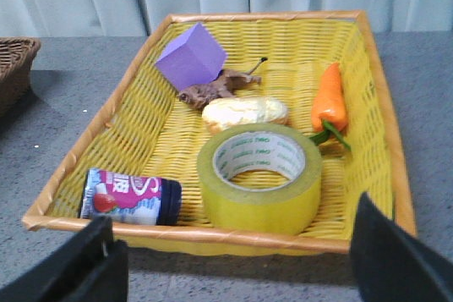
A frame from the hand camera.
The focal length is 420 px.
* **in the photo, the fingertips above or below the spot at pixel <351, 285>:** Above.
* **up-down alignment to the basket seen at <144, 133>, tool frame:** Down by 4.0 inches.
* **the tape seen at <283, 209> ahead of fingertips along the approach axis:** 7.6 inches.
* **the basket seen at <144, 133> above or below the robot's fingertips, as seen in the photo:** Above.
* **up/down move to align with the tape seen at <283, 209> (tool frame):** Down by 4.2 inches.
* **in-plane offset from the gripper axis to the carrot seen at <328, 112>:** Right by 4.0 inches, then down by 2.7 inches.
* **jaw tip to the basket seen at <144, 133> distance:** 14.8 inches.
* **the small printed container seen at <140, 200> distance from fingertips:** 9.5 inches.
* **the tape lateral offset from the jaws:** Right by 1.6 inches.
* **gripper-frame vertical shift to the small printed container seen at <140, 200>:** Down by 4.2 inches.
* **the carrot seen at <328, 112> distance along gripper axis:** 12.8 inches.
